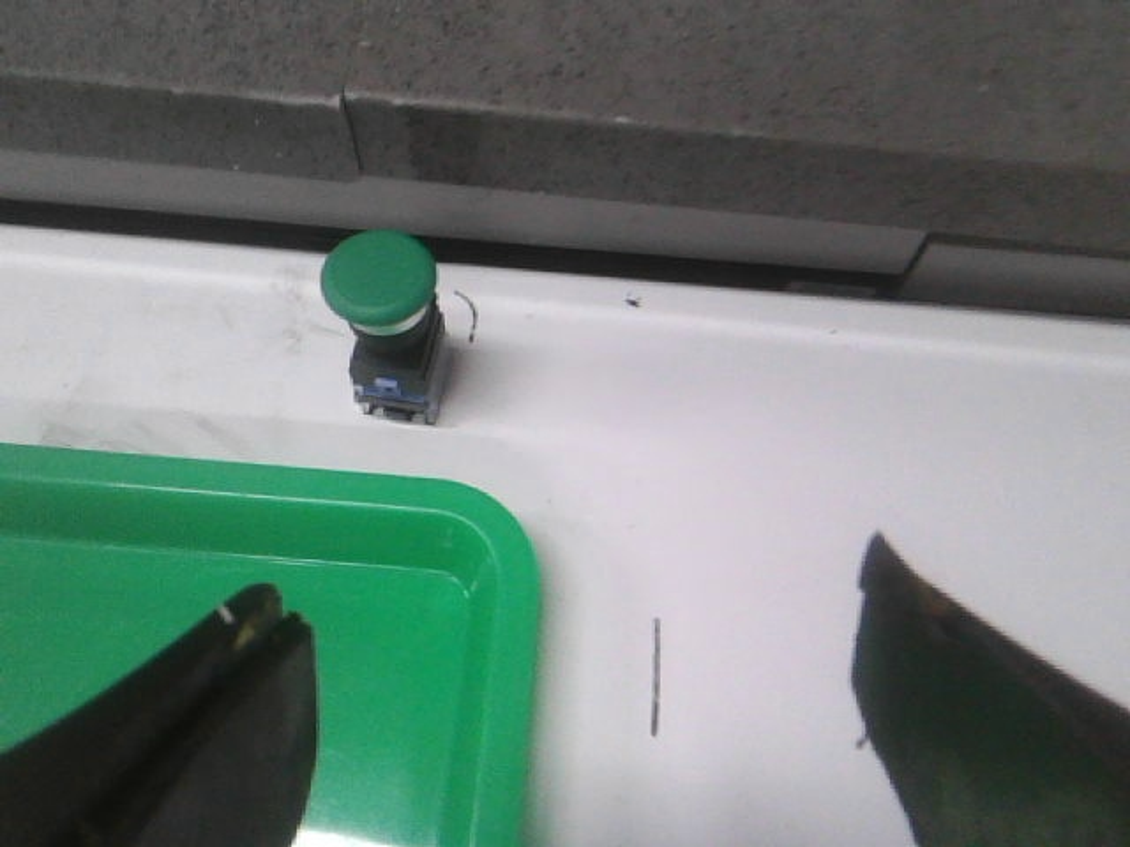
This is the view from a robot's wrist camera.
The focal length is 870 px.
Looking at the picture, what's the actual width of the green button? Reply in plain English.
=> Looks like 1.4 inches.
